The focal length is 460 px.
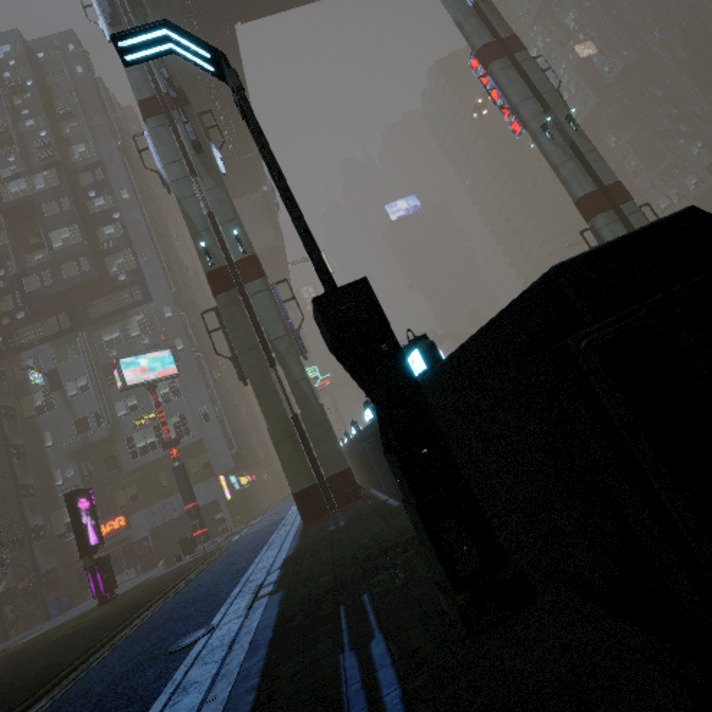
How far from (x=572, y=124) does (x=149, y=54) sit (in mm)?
20950

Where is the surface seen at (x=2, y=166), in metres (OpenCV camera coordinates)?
(-31.71, -17.00, 39.06)

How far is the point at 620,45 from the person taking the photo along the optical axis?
5761cm

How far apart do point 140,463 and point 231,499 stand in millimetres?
7994

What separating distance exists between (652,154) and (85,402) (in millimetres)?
75817

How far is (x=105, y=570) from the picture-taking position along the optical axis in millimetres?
22760

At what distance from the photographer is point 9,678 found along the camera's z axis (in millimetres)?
12846

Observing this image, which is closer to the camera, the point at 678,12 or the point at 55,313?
the point at 55,313

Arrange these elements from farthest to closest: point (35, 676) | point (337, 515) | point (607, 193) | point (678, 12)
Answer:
1. point (678, 12)
2. point (607, 193)
3. point (337, 515)
4. point (35, 676)

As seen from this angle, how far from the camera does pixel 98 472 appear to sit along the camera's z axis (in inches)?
1462

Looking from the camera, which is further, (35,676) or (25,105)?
(25,105)

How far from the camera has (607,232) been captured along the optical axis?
19.5 meters

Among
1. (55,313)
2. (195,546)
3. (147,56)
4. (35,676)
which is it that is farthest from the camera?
(55,313)

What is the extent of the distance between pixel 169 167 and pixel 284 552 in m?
15.8

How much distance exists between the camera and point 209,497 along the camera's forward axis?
113 ft

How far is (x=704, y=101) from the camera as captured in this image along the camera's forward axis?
179 feet

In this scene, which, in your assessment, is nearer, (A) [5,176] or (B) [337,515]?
(B) [337,515]

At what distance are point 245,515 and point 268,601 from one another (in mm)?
34182

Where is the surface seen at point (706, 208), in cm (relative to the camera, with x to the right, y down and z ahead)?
(4559, -1943, 6003)

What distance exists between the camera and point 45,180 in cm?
3759

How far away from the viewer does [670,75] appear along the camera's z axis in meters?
55.3

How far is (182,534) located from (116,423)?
9671 millimetres

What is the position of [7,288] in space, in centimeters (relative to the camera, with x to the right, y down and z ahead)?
(-2868, -558, 3676)
